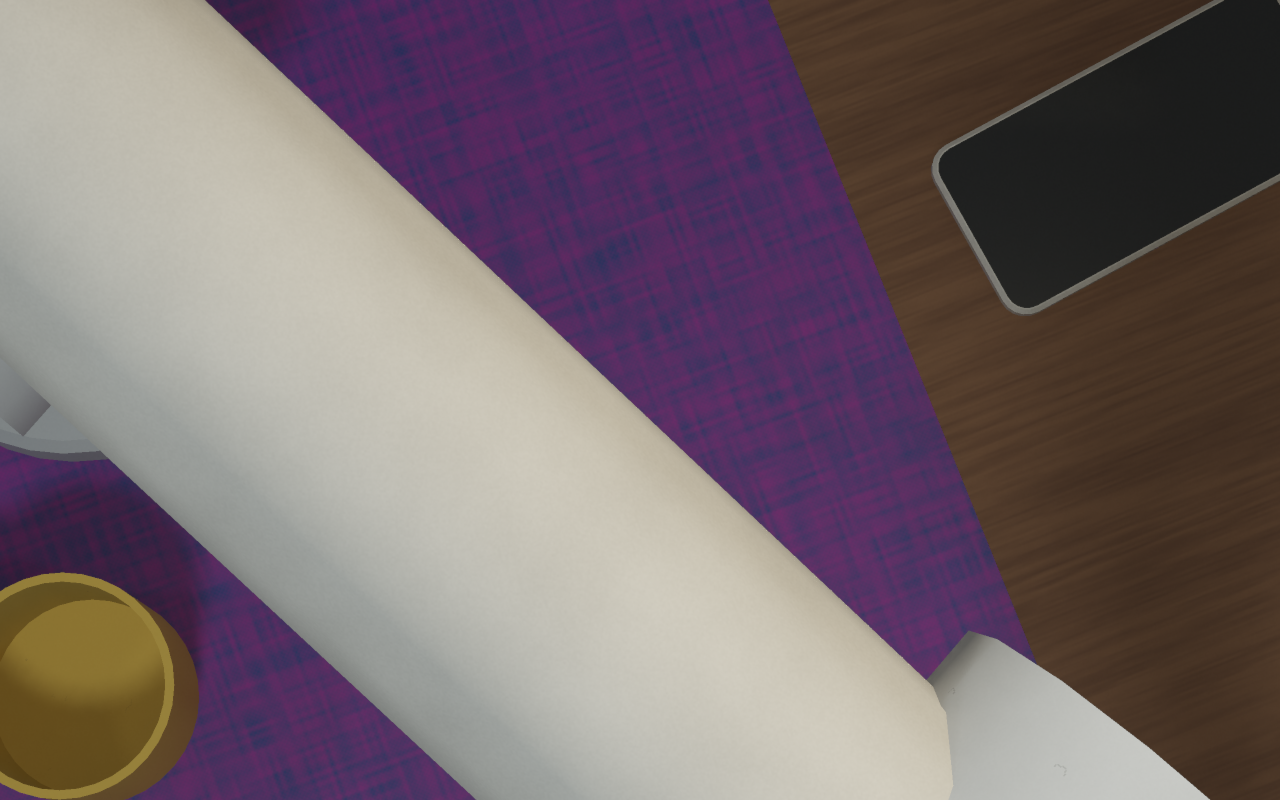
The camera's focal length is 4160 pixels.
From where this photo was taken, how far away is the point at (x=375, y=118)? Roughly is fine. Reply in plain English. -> Depth: 1.5 meters.
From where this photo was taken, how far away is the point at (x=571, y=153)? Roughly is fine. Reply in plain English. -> 1.5 meters or so.
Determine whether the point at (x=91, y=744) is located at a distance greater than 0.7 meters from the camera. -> Yes
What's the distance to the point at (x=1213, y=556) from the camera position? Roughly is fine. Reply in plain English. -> The point at (x=1213, y=556) sits about 1.5 meters away.
